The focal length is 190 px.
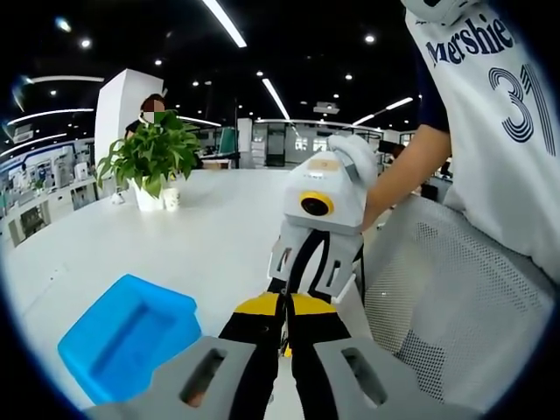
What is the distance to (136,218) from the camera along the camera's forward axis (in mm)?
465

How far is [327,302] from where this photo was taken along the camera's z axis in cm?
14.3

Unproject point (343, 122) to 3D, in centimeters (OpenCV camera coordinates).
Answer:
(182.5, -270.5, 498.4)

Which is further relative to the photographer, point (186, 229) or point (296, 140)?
point (296, 140)

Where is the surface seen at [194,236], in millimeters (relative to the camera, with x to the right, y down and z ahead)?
(-207, 59, 392)

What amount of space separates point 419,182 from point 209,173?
1.46 meters

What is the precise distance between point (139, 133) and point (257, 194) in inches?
21.48

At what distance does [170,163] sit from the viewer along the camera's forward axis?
19.40 inches

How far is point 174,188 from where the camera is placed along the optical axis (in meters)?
0.53

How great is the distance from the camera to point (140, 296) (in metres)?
0.17

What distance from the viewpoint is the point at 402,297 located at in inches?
7.48

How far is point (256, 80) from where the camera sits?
3312 millimetres

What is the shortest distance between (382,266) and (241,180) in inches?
39.37

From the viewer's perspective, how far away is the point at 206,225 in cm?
46.0

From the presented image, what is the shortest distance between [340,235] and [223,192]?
71.5 centimetres

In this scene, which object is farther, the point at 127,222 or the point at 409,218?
the point at 127,222

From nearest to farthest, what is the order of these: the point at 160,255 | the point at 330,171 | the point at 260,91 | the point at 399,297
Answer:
the point at 330,171
the point at 399,297
the point at 160,255
the point at 260,91
